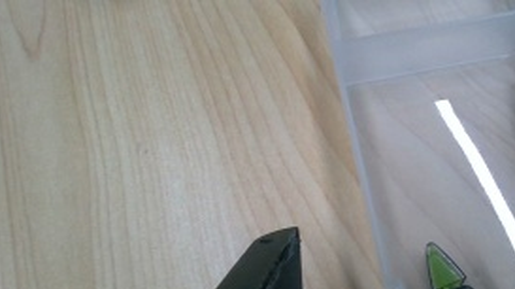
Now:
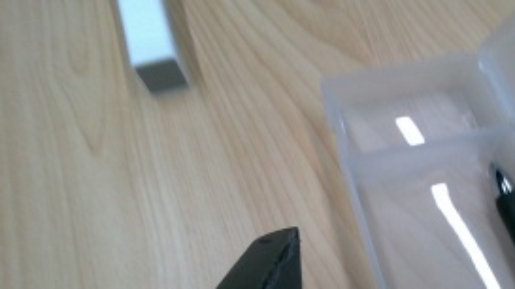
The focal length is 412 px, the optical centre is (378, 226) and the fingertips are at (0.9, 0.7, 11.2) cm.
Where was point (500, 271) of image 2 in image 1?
out of view
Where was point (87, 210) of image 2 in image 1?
[20, 124]
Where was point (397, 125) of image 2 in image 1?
[403, 9]
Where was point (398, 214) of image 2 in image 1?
[399, 130]
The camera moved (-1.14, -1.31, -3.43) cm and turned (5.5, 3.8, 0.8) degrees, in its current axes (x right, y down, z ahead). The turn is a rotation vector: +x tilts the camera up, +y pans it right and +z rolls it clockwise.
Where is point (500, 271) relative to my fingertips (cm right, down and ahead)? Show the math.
In image 1: out of view, so can't triangulate
Depth by eye ≈ 16.2 cm
Right of the camera = (x - centre x) × depth / focal length = (500 - 378) × 16.2 / 412 = 4.8 cm
Down from the camera = (y - centre y) × depth / focal length = (271 - 226) × 16.2 / 412 = 1.8 cm
Offset = (right, down, depth) - fingertips = (4.8, 1.8, 16.2) - (0.9, 0.7, 11.2) = (3.9, 1.1, 5.0) cm
Between the fingers? no
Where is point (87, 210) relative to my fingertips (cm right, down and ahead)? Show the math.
In image 1: (20, 124)
Lens distortion: small
Without the rotation = (20, 124) rotated by (-5.5, -3.8, -0.8) degrees = (-25, 165)
Parallax in x = -25 - 87 = -112 px
Pixels from centre = -25 - 378 = -403 px
Depth = (focal length × move right - pixels from centre × move ahead) / parallax = (412 × (-1.14) - (-403) × (-3.43)) / (-112) = (-469.68 - 1382.29) / (-112) = -1851.97 / (-112) = 16.5 cm
Right of the camera ≈ -11.8 cm
Down from the camera ≈ -0.6 cm
Offset = (right, down, depth) - fingertips = (-11.8, -0.6, 16.5) - (0.9, 0.7, 11.2) = (-12.7, -1.3, 5.3) cm
Between the fingers? no
